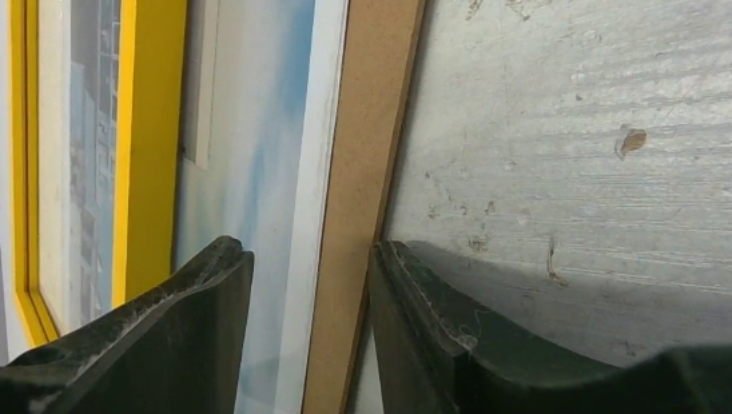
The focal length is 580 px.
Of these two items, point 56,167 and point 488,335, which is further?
point 56,167

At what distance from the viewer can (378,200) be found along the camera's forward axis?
150 mm

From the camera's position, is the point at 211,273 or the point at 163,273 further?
the point at 163,273

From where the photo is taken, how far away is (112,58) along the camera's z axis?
0.30 meters

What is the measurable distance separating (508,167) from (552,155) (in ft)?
0.04

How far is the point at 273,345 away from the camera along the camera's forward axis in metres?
0.20

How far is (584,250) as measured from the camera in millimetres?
113

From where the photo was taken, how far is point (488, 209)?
5.10 inches

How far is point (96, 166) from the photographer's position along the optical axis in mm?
335

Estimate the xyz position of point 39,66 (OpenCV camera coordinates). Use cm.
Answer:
(-27.3, -11.8, 45.9)

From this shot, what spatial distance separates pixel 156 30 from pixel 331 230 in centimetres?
11.1

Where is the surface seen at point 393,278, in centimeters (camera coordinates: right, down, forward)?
(0.5, 1.4, 12.0)

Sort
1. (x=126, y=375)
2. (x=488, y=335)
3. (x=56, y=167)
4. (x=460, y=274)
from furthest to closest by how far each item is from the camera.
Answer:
(x=56, y=167) → (x=460, y=274) → (x=488, y=335) → (x=126, y=375)

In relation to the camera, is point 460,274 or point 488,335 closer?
point 488,335

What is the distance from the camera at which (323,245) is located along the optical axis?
0.17 meters

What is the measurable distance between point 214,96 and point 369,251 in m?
0.10

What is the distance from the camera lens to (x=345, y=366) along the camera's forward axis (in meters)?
0.17

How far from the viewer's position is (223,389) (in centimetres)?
11.4

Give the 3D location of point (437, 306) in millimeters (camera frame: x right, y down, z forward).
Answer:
(12, 16, 98)

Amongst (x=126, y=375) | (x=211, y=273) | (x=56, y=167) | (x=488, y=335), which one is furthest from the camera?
(x=56, y=167)

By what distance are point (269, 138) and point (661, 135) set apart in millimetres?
118

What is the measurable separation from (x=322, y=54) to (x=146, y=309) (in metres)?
0.09

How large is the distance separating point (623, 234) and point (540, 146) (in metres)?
0.02
